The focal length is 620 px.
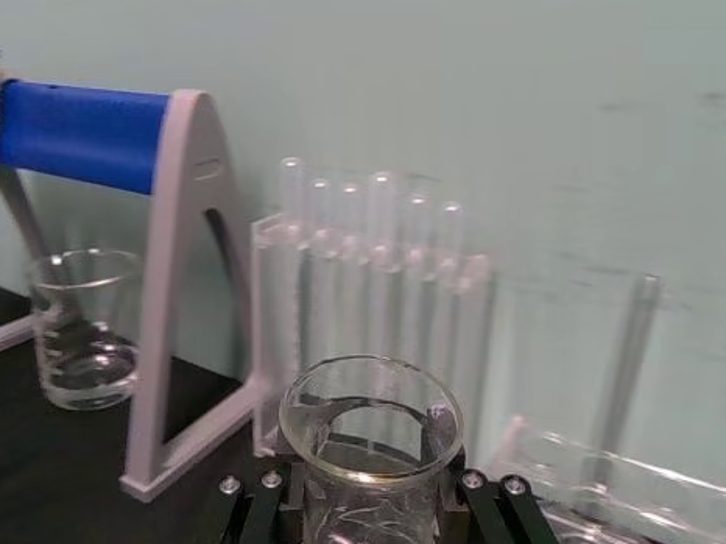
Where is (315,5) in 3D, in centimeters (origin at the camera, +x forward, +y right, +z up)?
(41.8, -3.3, 18.7)

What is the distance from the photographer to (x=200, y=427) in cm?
48.3

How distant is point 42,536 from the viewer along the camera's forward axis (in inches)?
15.44

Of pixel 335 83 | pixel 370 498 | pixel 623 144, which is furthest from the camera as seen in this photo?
pixel 335 83

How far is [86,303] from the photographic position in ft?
1.592

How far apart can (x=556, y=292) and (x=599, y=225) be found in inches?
2.06

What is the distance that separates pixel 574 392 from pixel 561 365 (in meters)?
0.020

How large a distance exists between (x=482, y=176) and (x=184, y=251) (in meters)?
0.203

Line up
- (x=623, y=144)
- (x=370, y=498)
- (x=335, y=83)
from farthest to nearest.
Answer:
(x=335, y=83) > (x=623, y=144) > (x=370, y=498)

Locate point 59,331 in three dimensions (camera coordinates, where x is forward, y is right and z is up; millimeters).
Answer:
(493, -248, -48)

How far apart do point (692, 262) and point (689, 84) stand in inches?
3.90

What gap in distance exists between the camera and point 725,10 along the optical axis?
308mm

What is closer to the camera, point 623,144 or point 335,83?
point 623,144

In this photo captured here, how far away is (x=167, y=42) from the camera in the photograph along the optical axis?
19.54 inches

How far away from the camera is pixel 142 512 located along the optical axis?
0.416 metres

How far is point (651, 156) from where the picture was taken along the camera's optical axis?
0.346 meters

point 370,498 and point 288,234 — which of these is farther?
point 288,234

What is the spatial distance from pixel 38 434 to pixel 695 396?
475 mm

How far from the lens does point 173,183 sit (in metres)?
0.389

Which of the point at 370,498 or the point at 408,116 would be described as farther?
the point at 408,116

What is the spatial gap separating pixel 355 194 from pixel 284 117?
0.117 m

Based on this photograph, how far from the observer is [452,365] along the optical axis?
450mm

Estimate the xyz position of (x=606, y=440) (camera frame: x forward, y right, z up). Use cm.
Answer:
(41.4, 16.0, -11.0)
